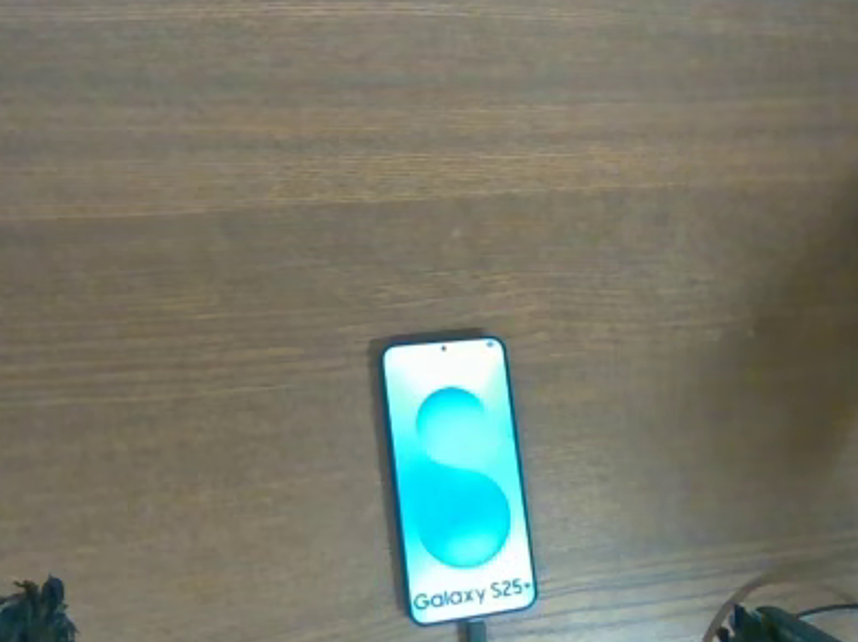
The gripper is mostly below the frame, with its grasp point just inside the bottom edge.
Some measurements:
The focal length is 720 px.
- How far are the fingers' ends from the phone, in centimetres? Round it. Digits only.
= 31
